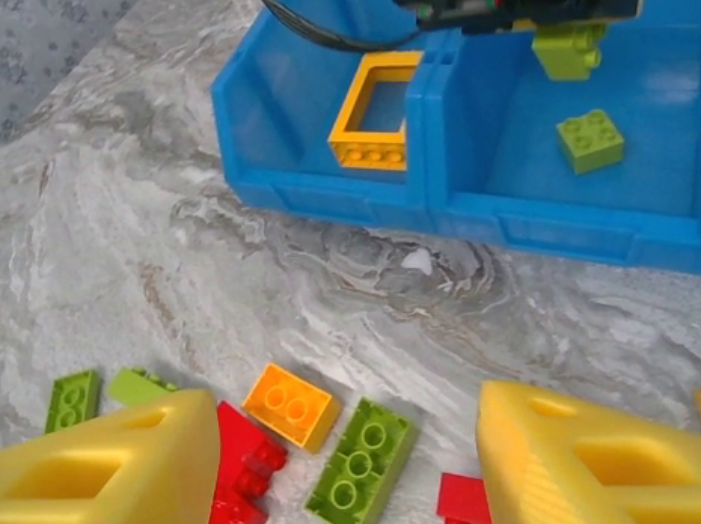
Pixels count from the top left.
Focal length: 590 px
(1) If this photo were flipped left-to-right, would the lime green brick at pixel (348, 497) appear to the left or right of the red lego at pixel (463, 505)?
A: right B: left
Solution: A
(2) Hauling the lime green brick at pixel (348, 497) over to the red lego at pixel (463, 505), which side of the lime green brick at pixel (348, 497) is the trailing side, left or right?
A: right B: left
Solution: B
